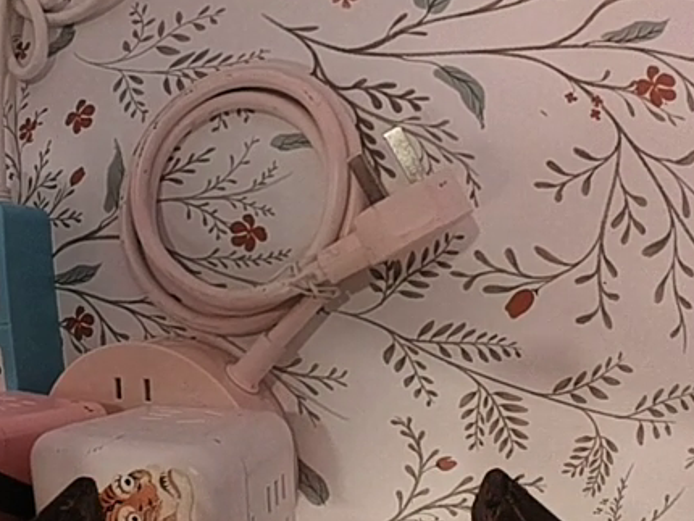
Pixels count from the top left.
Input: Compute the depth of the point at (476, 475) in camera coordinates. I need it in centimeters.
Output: 17.9 cm.
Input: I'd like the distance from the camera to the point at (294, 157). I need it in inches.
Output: 8.0 in.
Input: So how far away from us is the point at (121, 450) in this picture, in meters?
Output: 0.115 m.
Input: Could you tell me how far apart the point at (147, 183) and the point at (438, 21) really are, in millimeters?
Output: 129 mm.
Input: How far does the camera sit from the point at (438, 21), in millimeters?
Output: 194 mm.
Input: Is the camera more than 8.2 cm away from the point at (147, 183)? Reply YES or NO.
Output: YES.
